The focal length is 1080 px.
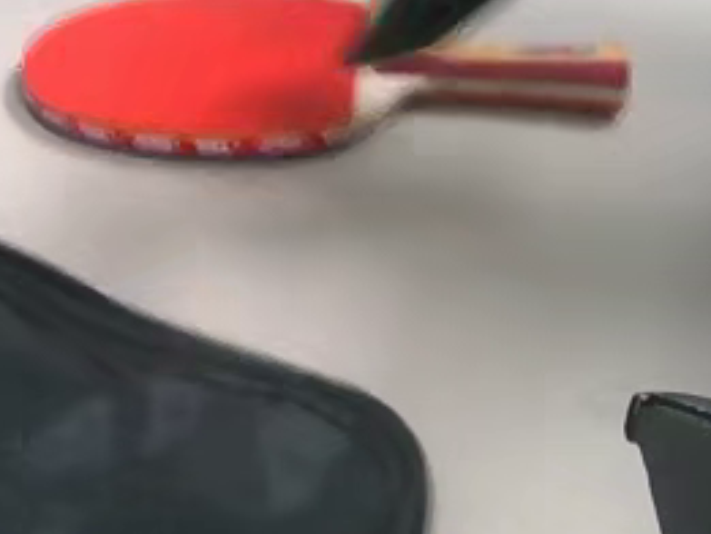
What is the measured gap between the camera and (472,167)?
16.73 inches

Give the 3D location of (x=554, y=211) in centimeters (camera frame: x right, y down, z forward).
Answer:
(6.9, -1.9, 40.0)

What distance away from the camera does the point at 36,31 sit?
532mm

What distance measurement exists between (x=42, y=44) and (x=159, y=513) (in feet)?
1.014

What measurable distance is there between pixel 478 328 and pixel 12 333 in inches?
5.60

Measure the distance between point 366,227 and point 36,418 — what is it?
14.8cm

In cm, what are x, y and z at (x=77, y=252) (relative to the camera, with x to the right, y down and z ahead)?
(-9.7, -0.5, 36.7)

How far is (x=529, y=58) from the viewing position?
0.468m

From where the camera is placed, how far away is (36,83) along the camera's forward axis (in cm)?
45.9

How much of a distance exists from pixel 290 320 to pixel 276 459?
2.83 inches

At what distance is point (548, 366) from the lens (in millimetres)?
326

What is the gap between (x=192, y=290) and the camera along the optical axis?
13.77 inches

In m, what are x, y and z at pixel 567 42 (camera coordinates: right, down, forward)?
(0.096, -0.103, 0.525)

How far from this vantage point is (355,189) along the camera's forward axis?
408mm

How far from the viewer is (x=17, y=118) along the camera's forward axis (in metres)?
0.452

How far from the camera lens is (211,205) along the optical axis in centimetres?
39.5
